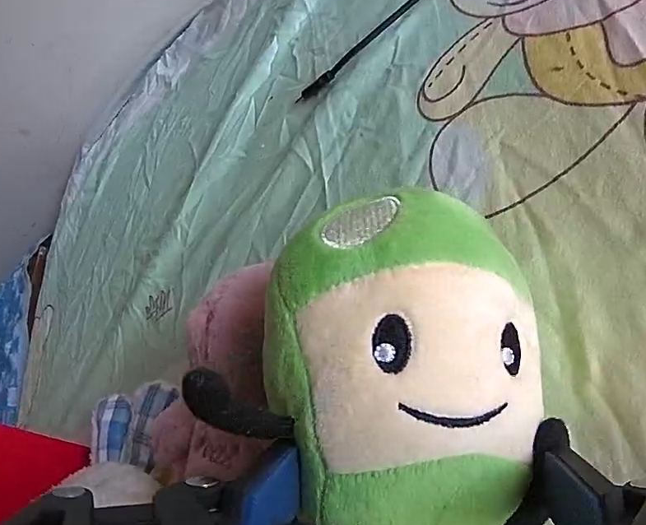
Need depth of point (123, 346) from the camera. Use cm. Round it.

39 cm

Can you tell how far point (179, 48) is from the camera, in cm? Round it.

53 cm

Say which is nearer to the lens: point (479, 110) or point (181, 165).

point (479, 110)

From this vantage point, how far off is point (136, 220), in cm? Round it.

46 cm

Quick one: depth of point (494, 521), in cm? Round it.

11 cm

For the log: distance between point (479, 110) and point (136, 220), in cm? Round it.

30 cm

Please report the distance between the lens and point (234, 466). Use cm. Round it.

20 cm

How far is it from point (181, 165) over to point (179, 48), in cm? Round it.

17 cm

